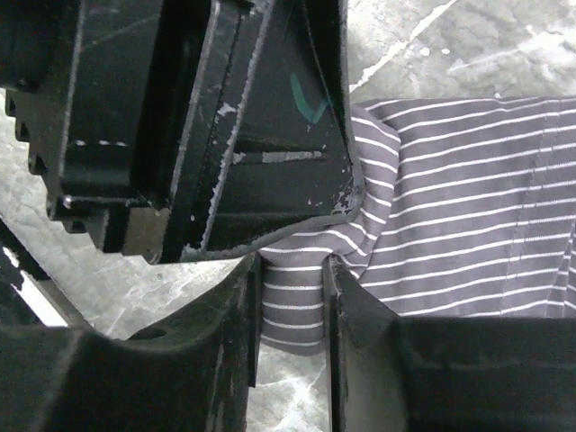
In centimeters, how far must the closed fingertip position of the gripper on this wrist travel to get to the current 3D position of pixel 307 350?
3.9

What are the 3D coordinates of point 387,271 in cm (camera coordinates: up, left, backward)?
(-2.2, -4.0, -15.6)

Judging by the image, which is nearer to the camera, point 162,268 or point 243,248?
point 243,248

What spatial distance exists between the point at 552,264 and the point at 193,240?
0.475ft

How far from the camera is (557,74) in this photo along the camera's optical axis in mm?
156

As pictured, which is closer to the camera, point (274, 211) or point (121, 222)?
point (121, 222)

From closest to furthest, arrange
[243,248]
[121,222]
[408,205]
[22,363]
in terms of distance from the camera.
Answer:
[22,363] → [121,222] → [243,248] → [408,205]

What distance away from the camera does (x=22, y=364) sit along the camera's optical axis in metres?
0.033

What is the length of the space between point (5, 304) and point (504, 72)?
24.8 centimetres

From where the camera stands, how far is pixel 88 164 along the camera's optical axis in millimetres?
63

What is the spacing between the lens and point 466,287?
0.153 m

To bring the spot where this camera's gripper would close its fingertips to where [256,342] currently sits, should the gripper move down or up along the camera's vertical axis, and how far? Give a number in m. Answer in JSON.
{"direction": "down", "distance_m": 0.021}

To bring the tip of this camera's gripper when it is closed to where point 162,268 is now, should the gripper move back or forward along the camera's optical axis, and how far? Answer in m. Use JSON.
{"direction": "forward", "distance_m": 0.031}

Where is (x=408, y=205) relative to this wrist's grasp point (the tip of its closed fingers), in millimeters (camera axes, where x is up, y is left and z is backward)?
(22, -44, -3)

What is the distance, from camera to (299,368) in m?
0.174

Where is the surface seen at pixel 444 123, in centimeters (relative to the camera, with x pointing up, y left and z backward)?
(3.6, -6.2, -15.0)

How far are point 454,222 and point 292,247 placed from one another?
6.5cm

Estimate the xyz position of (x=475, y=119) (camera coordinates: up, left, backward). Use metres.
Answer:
(0.038, -0.073, -0.148)

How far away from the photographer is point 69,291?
187mm

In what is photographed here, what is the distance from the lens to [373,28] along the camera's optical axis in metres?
0.165

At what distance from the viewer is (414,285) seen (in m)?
0.155

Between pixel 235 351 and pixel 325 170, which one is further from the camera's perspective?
pixel 325 170

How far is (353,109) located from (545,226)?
9.0 centimetres

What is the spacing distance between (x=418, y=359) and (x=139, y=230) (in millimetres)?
57

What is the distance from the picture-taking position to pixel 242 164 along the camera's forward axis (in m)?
0.093

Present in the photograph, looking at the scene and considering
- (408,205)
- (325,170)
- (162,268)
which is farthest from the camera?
(162,268)

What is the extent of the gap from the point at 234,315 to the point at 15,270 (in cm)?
15.1
